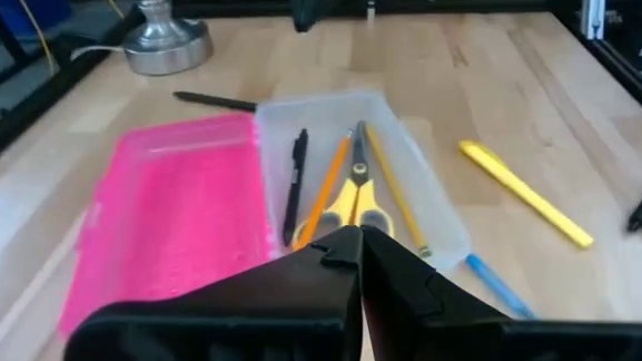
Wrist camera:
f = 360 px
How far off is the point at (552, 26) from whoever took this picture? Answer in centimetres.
57.6

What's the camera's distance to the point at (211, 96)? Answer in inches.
17.9

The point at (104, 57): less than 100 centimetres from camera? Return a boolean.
True

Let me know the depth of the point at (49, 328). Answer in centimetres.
25.0

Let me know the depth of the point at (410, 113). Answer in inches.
16.5

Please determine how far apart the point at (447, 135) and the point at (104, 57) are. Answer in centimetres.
53.5

